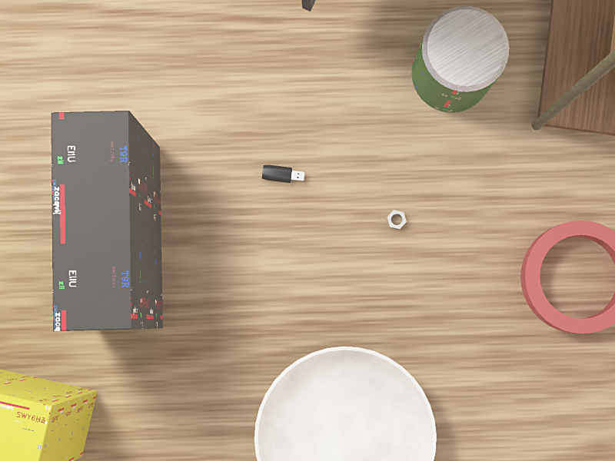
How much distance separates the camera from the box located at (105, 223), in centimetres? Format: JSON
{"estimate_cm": 91.6}

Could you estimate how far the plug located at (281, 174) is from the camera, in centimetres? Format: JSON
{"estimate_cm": 110.4}

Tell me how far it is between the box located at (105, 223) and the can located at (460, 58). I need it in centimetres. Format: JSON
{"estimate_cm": 33.0}

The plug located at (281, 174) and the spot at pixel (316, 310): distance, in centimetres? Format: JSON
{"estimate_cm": 13.0}

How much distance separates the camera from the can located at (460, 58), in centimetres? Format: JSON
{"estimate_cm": 101.2}

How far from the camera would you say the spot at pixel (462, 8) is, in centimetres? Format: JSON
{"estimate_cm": 101.6}

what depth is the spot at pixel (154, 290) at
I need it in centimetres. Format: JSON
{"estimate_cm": 104.7}

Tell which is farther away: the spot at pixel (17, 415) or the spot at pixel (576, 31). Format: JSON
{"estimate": "spot at pixel (576, 31)"}

